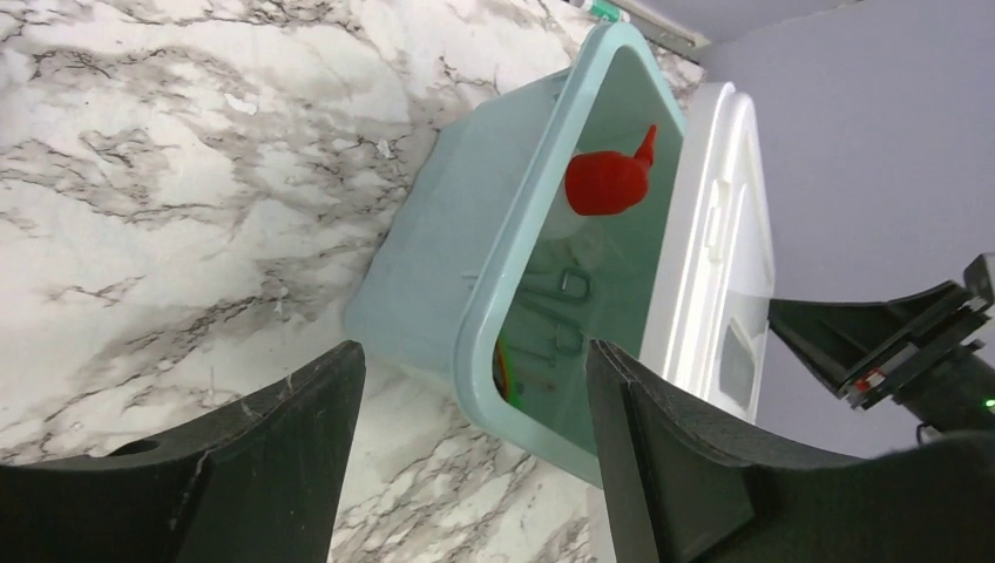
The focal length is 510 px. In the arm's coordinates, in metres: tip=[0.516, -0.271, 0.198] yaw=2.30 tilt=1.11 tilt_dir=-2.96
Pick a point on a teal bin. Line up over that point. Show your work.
Teal bin: at (433, 307)
Spot straight below the gripper: (247, 323)
Gap right in the picture ~ 0.045 m
Gap up in the picture ~ 0.010 m
Picture right, in the arm's axes = (cos(yaw), sin(yaw)) = (cos(2.30), sin(2.30)) = (-0.666, 0.746)
Picture up, in the arm's axes = (-sin(yaw), cos(yaw)) = (-0.746, -0.666)
Move = gap right * picture right + gap up * picture up = 0.045 * (-0.666, 0.746) + 0.010 * (-0.746, -0.666) = (-0.037, 0.027) m
New position = tip + move = (0.516, -0.271) + (-0.037, 0.027) = (0.479, -0.244) m
Distance to move = sqrt((-0.037)**2 + 0.027**2) = 0.046 m
Lined up before moving (within 0.02 m)? 0.046 >= 0.02, so no
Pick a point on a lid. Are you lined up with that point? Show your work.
Lid: at (713, 286)
Spot straight below the gripper: (247, 323)
Gap right in the picture ~ 0.109 m
Gap up in the picture ~ 0.019 m
Picture right, in the arm's axes = (cos(yaw), sin(yaw)) = (cos(2.30), sin(2.30)) = (-0.666, 0.746)
Picture up, in the arm's axes = (-sin(yaw), cos(yaw)) = (-0.746, -0.666)
Move = gap right * picture right + gap up * picture up = 0.109 * (-0.666, 0.746) + 0.019 * (-0.746, -0.666) = (-0.087, 0.069) m
New position = tip + move = (0.516, -0.271) + (-0.087, 0.069) = (0.429, -0.202) m
Distance to move = sqrt((-0.087)**2 + 0.069**2) = 0.111 m
Lined up (within 0.02 m)? 0.111 >= 0.02, so no
